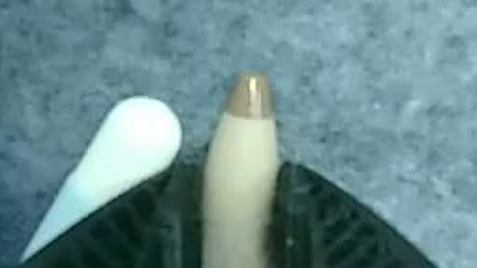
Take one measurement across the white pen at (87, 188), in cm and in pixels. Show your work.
Real size ≈ 3.0 cm
Opposite edges: (22, 254), (168, 108)
Size in the image = √((168 − 22)² + (254 − 108)²) = 206 px
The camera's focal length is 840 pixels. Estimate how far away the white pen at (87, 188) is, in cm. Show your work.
Depth = focal length × real size ÷ size in the image = 840 × 3.0 ÷ 206 = 12.2 cm
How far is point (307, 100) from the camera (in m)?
0.121
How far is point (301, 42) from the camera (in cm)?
12.0
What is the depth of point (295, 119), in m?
0.121
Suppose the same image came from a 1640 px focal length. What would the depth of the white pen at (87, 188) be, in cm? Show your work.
Depth = focal length × real size ÷ size in the image = 1640 × 3.0 ÷ 206 = 23.9 cm
